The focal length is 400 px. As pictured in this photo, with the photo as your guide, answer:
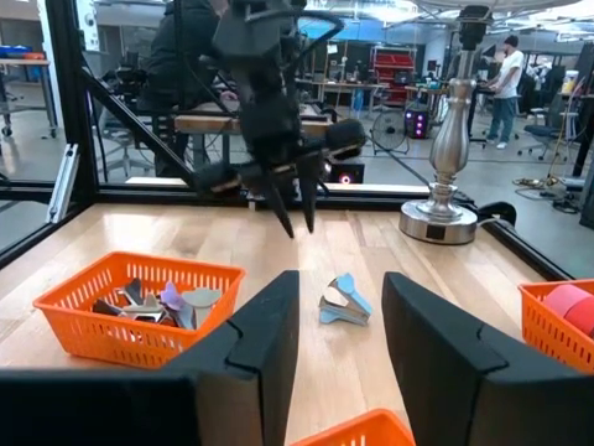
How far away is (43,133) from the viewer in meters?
4.403

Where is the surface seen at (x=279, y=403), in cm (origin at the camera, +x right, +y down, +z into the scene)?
(-0.3, 3.5, 7.8)

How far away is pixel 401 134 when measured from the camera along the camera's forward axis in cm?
451.2

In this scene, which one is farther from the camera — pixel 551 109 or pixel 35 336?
pixel 551 109

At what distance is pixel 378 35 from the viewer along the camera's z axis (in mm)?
4260

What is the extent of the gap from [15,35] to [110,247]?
4440 mm

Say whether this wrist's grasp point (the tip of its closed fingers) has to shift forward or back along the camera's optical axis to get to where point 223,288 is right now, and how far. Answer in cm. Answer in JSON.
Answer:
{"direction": "forward", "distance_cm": 30.6}

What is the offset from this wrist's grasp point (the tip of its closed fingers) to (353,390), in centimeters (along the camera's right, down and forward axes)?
(3.4, 12.2, 22.7)

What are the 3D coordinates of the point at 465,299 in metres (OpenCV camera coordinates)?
(0.204, 0.092, 0.480)

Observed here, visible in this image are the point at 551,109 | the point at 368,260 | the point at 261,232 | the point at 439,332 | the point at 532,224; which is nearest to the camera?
the point at 439,332

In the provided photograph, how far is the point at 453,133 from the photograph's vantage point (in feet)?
2.048

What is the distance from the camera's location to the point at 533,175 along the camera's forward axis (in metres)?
4.190

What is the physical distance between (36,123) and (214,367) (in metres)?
5.858

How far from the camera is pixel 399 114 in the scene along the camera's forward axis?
14.664 feet

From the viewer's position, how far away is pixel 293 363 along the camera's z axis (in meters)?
0.095

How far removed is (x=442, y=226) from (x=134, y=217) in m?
0.511

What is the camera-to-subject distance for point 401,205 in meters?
0.775

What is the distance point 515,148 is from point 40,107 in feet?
17.675

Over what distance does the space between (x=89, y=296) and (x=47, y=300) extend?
4.8 cm

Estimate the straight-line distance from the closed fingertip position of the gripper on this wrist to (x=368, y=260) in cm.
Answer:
47.0

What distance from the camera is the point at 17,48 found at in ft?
11.884

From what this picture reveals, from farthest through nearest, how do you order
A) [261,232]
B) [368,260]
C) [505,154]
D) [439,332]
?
[505,154] → [261,232] → [368,260] → [439,332]

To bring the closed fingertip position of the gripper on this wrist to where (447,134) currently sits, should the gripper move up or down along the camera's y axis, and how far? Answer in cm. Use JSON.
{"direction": "up", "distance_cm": 15.9}

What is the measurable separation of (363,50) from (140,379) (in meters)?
4.631

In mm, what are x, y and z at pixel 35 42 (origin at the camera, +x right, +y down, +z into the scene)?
(-2542, -1750, 3950)

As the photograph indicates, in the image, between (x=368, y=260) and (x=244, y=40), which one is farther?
(x=368, y=260)

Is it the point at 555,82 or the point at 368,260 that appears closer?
the point at 368,260
